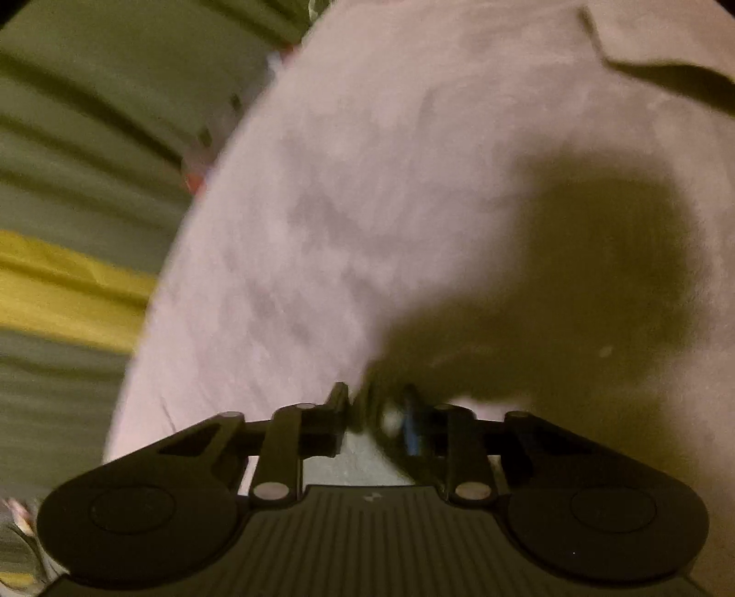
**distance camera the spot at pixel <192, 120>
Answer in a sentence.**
Relative to the camera, the spot at pixel <192, 120> sits at a depth of 79.0 cm.

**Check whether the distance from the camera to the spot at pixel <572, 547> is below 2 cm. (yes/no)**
No.

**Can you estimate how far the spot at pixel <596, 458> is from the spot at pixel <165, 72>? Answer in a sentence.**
Going straight from the spot at pixel <165, 72> to the spot at pixel <596, 458> covers 111.6 cm.

